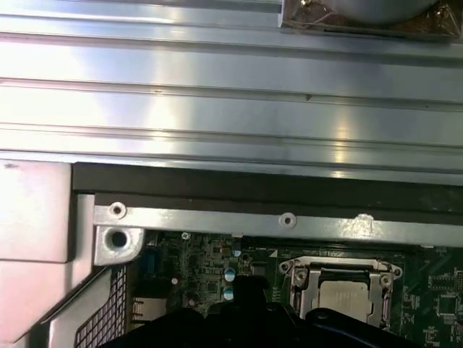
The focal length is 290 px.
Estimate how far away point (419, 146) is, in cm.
26.0
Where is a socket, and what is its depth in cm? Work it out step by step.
Position in the image: (340, 286)
Opposite edges: (291, 283), (391, 295)
Apparent size = √((391 - 291)² + (295 - 283)²) = 101 px
True size ≈ 8.3 cm
Distance = focal length · true size / apparent size = 290 · 8.3 / 101 = 23.8 cm
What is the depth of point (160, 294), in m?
0.213
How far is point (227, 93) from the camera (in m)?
0.258
